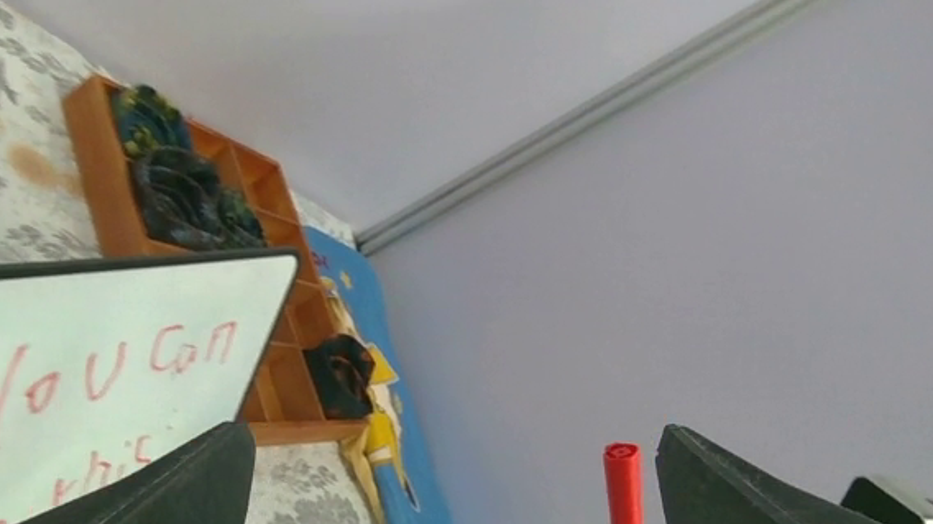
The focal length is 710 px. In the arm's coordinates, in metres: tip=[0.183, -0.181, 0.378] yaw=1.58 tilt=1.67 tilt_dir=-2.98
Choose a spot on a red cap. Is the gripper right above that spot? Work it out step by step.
Red cap: pixel (623, 454)
Going straight down, the gripper lands: below the picture
Error right in the picture ≈ 0.081 m
Error up in the picture ≈ 0.054 m
Picture right, in the arm's axes = (cos(yaw), sin(yaw)) = (cos(1.58), sin(1.58)) = (-0.009, 1.000)
Picture up, in the arm's axes = (-sin(yaw), cos(yaw)) = (-1.000, -0.009)
Move = error right · picture right + error up · picture up = 0.081 · (-0.009, 1.000) + 0.054 · (-1.000, -0.009) = (-0.055, 0.081) m
Target = tip + move = (0.183, -0.181) + (-0.055, 0.081) = (0.128, -0.100) m
Length of the move = √((-0.055)² + 0.081²) = 0.098 m
Lined up (within 0.02 m)? 0.098 ≥ 0.02, so no
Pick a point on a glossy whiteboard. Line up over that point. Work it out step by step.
Glossy whiteboard: pixel (38, 373)
Going straight down, the gripper lands: below the picture
Error right in the picture ≈ -0.023 m
Error up in the picture ≈ 0.144 m
Picture right, in the arm's axes = (cos(yaw), sin(yaw)) = (cos(1.58), sin(1.58)) = (-0.009, 1.000)
Picture up, in the arm's axes = (-sin(yaw), cos(yaw)) = (-1.000, -0.009)
Move = error right · picture right + error up · picture up = -0.023 · (-0.009, 1.000) + 0.144 · (-1.000, -0.009) = (-0.144, -0.024) m
Target = tip + move = (0.183, -0.181) + (-0.144, -0.024) = (0.039, -0.205) m
Length of the move = √((-0.144)² + (-0.024)²) = 0.146 m
Already lined up (within 0.02 m)? 0.146 ≥ 0.02, so no
